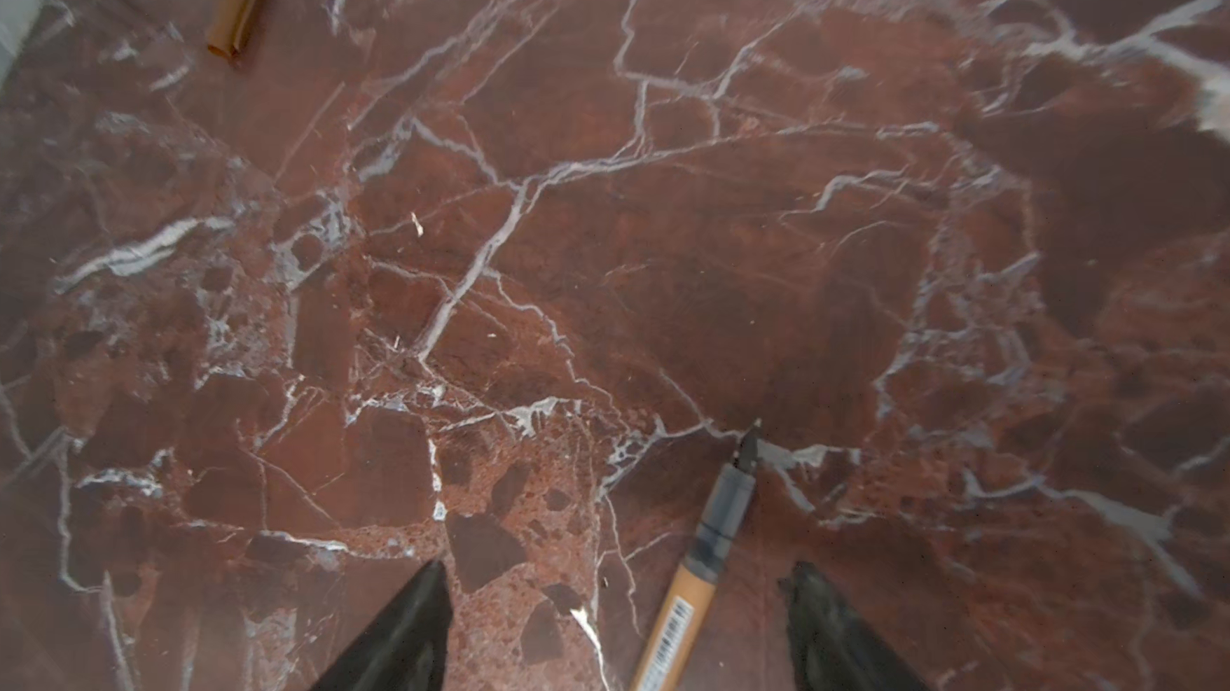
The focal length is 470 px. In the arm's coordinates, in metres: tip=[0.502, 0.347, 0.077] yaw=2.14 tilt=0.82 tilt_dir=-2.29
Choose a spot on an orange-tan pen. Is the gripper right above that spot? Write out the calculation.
Orange-tan pen: pixel (681, 616)
Going straight down, the gripper lands at: (661, 543)
Gap right in the picture ≈ 0.007 m
Gap up in the picture ≈ -0.017 m
Picture right, in the arm's axes = (cos(yaw), sin(yaw)) = (cos(2.14), sin(2.14)) = (-0.539, 0.842)
Picture up, in the arm's axes = (-sin(yaw), cos(yaw)) = (-0.842, -0.539)
Move = gap right · picture right + gap up · picture up = 0.007 · (-0.539, 0.842) + (-0.017) · (-0.842, -0.539) = (0.011, 0.015) m
New position = tip + move = (0.502, 0.347) + (0.011, 0.015) = (0.513, 0.362) m
Length of the move = √(0.011² + 0.015²) = 0.019 m
Lined up (within 0.02 m)? 0.019 < 0.02, so yes
